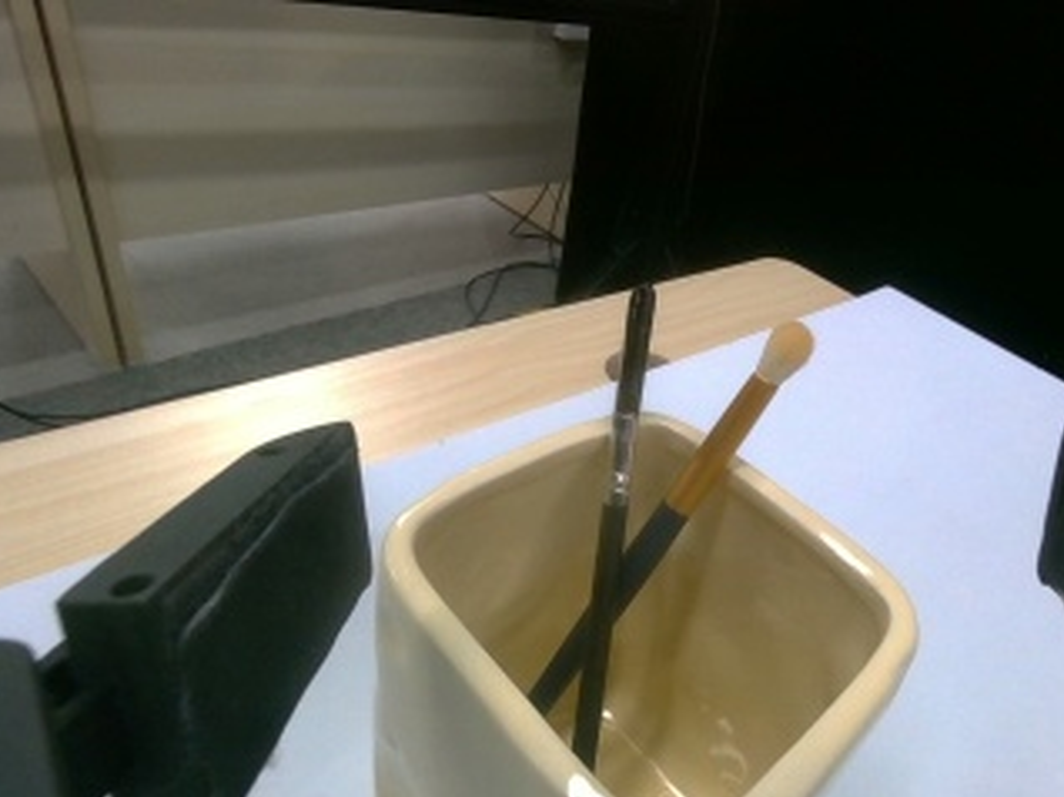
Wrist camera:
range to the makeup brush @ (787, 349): 15.6cm
